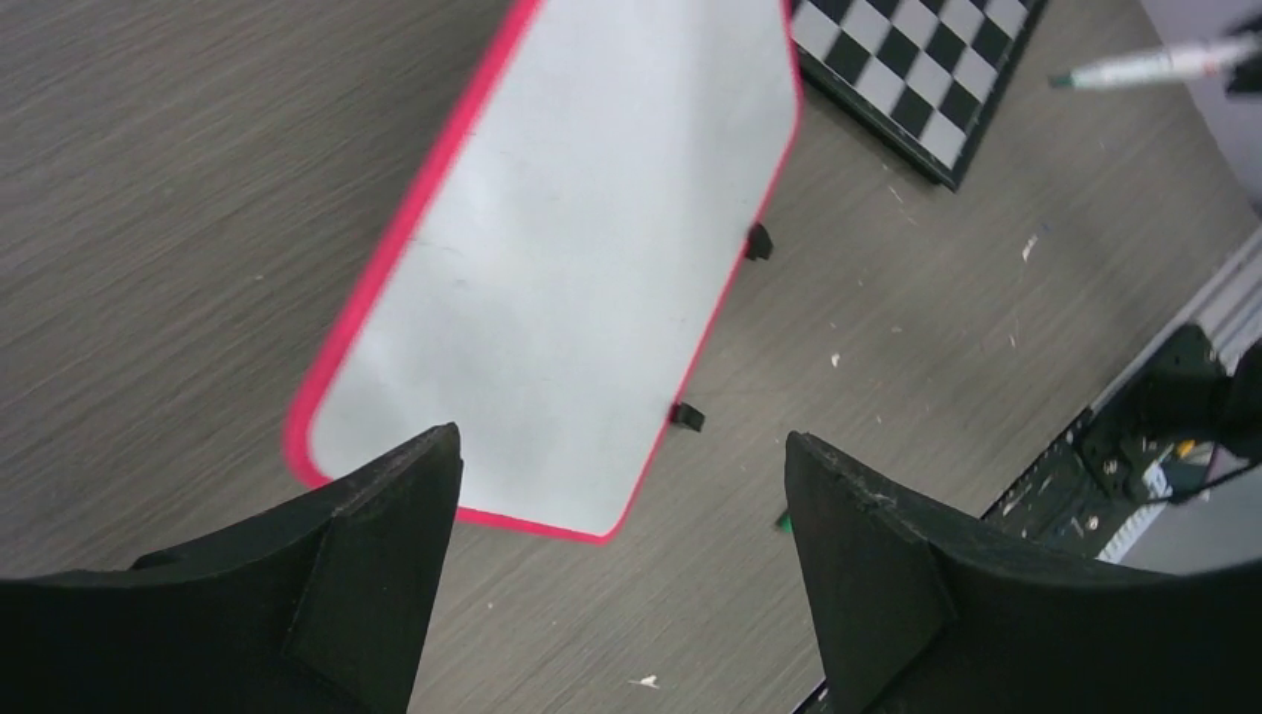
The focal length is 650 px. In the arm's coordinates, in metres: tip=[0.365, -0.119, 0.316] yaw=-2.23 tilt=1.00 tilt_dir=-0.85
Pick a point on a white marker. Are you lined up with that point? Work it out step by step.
White marker: at (1180, 63)
Spot straight below the gripper: (529, 432)
Error right in the image ≈ 0.201 m
Error up in the image ≈ 0.128 m
Image right, in the arm's axes = (cos(yaw), sin(yaw)) = (cos(-2.23), sin(-2.23)) = (-0.612, -0.790)
Image up, in the arm's axes = (-sin(yaw), cos(yaw)) = (0.790, -0.612)
Move = error right * image right + error up * image up = 0.201 * (-0.612, -0.790) + 0.128 * (0.790, -0.612) = (-0.022, -0.237) m
New position = tip + move = (0.365, -0.119) + (-0.022, -0.237) = (0.343, -0.356) m
Distance to move = sqrt((-0.022)^2 + (-0.237)^2) = 0.238 m
Lined up (within 0.02 m)? 0.238 >= 0.02, so no
